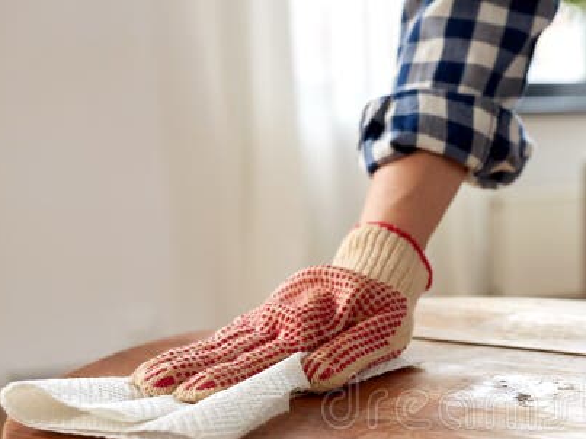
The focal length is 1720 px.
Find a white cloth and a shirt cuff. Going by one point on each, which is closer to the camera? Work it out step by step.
White cloth: pixel (163, 412), depth ≈ 98.3 cm
Shirt cuff: pixel (445, 133), depth ≈ 117.7 cm
Depths: 98.3 < 117.7
Closer: white cloth
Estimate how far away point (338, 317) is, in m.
1.086
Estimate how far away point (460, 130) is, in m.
1.180
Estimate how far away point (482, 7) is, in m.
1.204
